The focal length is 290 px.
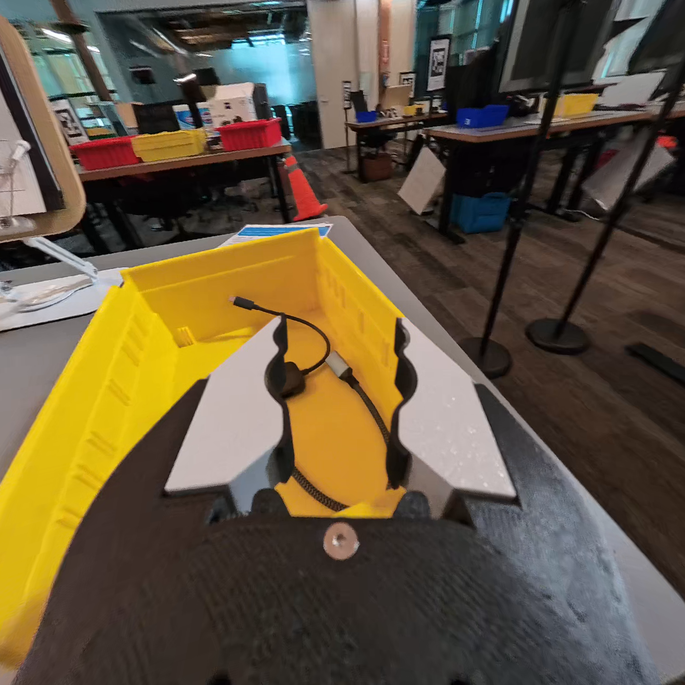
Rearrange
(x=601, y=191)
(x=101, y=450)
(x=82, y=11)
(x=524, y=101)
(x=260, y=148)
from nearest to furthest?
(x=101, y=450) < (x=260, y=148) < (x=524, y=101) < (x=601, y=191) < (x=82, y=11)

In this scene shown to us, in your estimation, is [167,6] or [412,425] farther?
[167,6]

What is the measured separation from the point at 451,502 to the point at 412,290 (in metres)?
1.769

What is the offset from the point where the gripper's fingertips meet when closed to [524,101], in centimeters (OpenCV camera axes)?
(129.7, -170.5, 189.4)

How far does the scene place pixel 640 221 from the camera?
221.9 centimetres

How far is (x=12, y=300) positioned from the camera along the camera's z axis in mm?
484

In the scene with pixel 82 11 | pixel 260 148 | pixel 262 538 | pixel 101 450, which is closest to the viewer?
pixel 262 538

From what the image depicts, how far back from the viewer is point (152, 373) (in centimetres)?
26.9

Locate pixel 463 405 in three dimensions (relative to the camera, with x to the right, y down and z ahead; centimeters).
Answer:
(3.5, 1.8, 8.2)

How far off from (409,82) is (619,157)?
3.307m

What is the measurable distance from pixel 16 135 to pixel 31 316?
0.248 meters

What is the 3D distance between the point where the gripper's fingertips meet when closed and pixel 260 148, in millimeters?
1669

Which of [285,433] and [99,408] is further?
[99,408]

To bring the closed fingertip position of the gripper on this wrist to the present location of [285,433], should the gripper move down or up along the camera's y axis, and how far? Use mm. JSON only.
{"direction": "down", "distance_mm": 38}

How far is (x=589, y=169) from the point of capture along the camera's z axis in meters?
2.325

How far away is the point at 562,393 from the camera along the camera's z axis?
111.0cm

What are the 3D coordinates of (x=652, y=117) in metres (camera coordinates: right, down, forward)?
(1.968, -1.429, 1.823)

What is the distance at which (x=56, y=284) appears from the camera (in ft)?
1.689

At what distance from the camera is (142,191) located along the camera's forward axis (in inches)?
62.69

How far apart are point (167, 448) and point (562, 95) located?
281.4cm

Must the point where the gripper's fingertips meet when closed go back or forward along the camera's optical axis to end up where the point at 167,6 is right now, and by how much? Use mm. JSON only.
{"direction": "forward", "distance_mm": 4634}

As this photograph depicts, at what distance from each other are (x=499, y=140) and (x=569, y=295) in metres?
1.068

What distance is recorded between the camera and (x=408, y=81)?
4113 mm

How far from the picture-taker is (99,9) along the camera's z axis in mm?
4682

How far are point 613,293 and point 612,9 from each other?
135.7cm

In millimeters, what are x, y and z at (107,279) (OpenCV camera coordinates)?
(-425, -114, 519)

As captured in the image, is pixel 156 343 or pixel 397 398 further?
pixel 156 343
